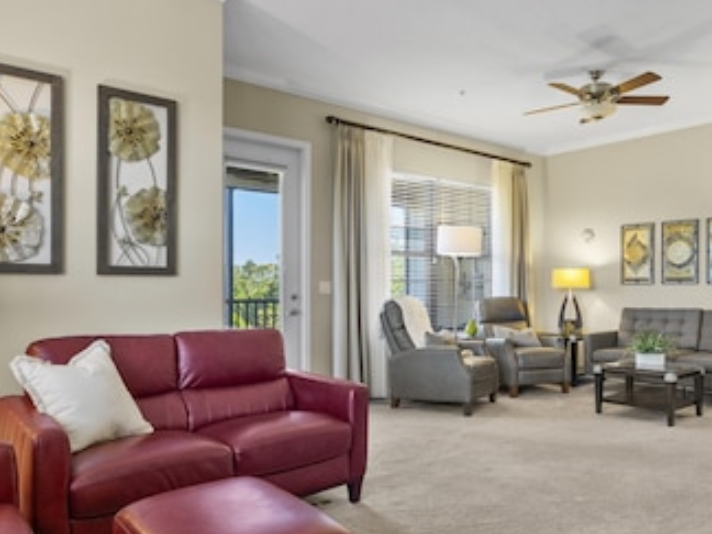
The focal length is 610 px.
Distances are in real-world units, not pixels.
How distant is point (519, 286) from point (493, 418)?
8.77 ft

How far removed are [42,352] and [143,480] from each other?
848 millimetres

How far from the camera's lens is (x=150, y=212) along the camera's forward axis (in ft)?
11.4

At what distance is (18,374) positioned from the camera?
262 centimetres

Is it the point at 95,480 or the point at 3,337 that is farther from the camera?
the point at 3,337

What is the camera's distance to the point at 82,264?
10.8 feet

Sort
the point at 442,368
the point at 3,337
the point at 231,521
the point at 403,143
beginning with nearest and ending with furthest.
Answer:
the point at 231,521 < the point at 3,337 < the point at 442,368 < the point at 403,143

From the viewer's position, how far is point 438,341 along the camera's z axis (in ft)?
18.3

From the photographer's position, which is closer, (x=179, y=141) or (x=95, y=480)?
(x=95, y=480)

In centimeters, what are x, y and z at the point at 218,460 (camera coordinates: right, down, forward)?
(-56, 82, 264)

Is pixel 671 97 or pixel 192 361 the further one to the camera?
pixel 671 97

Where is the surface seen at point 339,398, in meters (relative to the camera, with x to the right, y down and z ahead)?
(-0.07, 0.69, 3.19)

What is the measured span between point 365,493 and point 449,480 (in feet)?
1.63

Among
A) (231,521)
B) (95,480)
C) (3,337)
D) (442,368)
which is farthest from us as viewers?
(442,368)

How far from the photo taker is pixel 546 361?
5788 mm

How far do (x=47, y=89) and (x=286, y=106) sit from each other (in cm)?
247

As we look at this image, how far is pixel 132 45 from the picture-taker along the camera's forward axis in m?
3.47

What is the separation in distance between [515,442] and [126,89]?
10.7 ft

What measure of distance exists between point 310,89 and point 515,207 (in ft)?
9.81

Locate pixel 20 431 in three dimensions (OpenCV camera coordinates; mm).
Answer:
(-1213, 608, 2370)

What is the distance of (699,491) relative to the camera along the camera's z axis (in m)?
3.07

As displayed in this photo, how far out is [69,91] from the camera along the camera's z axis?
3.28 m

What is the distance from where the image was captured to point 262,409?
3.30 m
